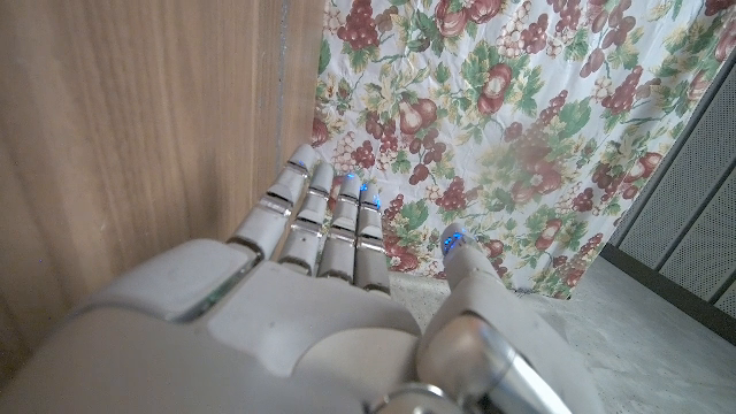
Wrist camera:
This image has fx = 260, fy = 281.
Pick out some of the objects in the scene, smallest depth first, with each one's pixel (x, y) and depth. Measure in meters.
1. brown wooden panel: [131, 131], 0.120 m
2. fruit print curtain: [533, 127], 0.599 m

